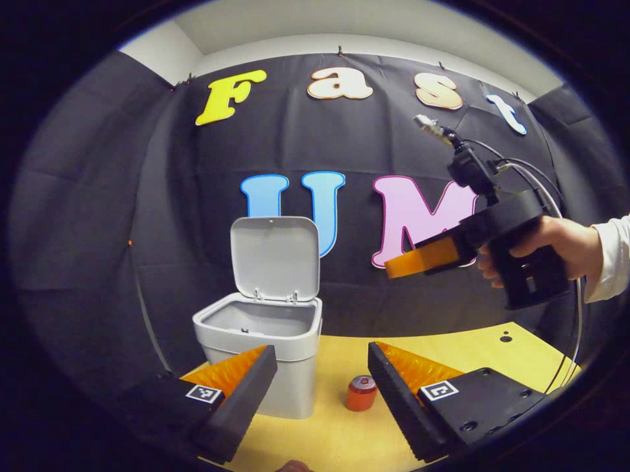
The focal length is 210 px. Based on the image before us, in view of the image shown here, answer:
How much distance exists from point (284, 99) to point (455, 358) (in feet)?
3.89

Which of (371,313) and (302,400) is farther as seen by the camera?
(371,313)

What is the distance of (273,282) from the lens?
0.45m

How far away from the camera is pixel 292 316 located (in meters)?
0.46

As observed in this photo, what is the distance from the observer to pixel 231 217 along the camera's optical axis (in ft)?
2.26

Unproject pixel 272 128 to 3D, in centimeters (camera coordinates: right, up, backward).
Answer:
(-15.2, 42.6, -63.5)

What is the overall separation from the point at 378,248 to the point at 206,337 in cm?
53.2

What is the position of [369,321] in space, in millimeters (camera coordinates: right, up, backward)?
(194, -346, -674)

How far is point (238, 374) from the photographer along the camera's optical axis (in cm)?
9.3

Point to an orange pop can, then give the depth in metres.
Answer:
(361, 392), 0.295 metres

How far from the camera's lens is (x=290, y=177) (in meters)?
0.64

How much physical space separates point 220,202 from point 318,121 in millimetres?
466

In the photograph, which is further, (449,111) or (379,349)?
(449,111)

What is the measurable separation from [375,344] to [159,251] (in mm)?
843

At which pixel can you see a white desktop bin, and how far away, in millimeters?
(294, 346), 250 millimeters

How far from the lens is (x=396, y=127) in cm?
57.1

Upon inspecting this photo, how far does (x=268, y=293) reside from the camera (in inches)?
17.96

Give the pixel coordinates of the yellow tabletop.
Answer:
[493,354]

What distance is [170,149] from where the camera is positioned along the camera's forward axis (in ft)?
2.17

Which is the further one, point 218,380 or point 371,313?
point 371,313
